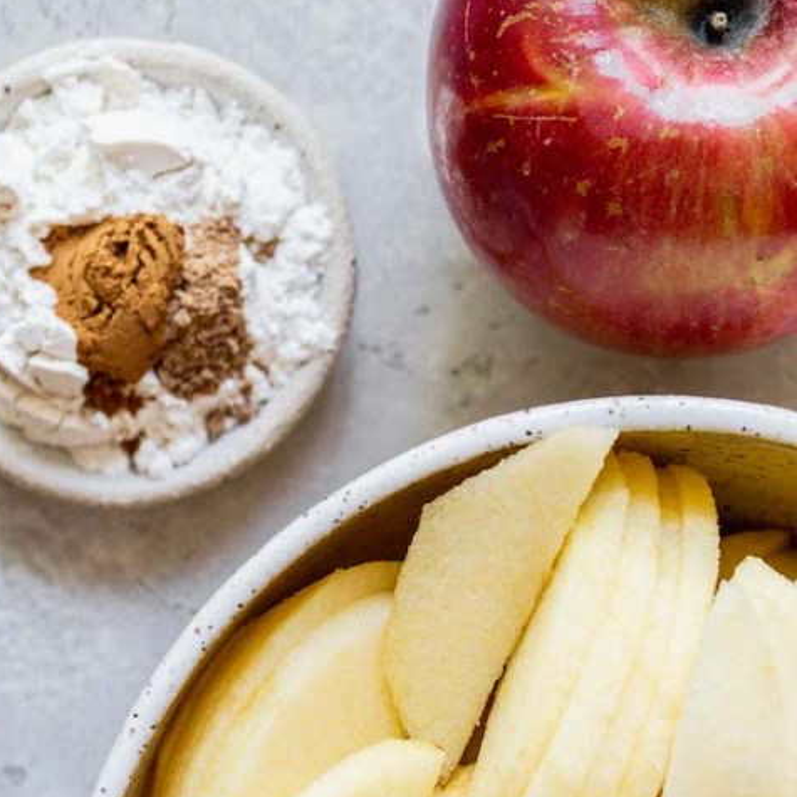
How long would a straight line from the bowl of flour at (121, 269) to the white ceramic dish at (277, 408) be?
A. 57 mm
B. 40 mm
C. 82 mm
B. 40 mm
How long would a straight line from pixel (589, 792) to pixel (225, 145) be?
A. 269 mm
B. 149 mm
B. 149 mm
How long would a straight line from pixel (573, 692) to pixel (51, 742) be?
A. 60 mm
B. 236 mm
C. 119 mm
C. 119 mm
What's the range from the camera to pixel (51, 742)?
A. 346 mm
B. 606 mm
B. 606 mm
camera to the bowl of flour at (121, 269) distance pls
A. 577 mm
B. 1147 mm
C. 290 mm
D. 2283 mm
A. 577 mm
